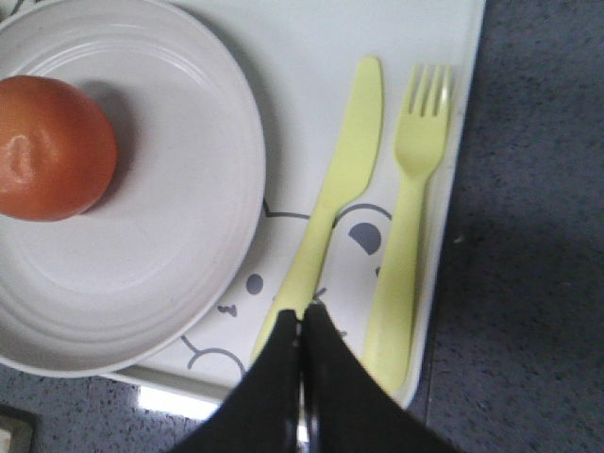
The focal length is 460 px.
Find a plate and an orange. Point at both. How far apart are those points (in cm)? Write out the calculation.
Plate: at (106, 283), depth ≈ 25.8 cm
Orange: at (58, 139), depth ≈ 21.2 cm
Gap across the image ≈ 7.2 cm
Depth gap = 25.8 - 21.2 = 4.6 cm
Straight-line distance = sqrt(gap across the image^2 + depth gap^2) = sqrt(7.2^2 + 4.6^2) = 8.5 cm
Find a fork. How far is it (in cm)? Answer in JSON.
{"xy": [422, 126], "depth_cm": 23.4}
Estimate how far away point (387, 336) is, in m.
0.224
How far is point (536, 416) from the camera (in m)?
0.219
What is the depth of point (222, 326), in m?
0.245
